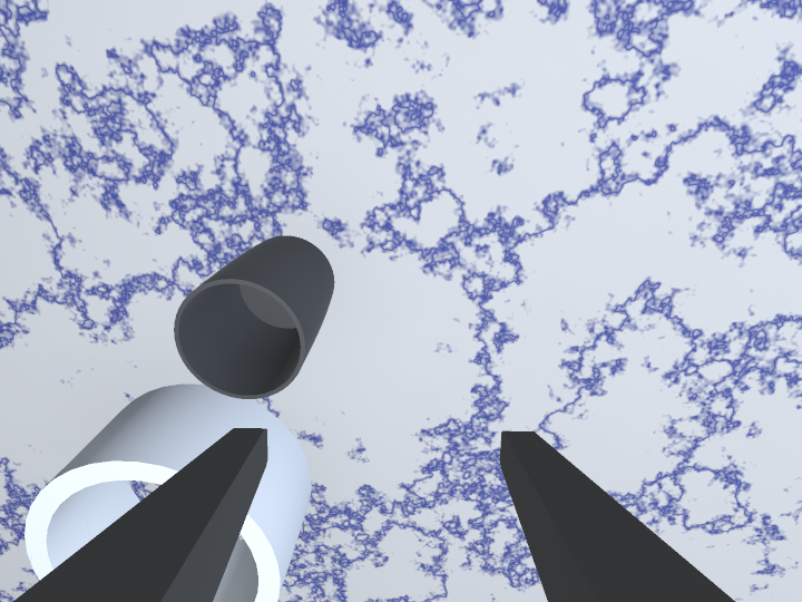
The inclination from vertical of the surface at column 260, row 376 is 0 degrees.
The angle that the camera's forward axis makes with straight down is 22 degrees.
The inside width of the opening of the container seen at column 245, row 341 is 0.034 m.
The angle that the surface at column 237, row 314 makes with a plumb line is 3 degrees.
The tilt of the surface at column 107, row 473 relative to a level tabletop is 0 degrees.
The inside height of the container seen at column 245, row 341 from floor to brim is 0.044 m.
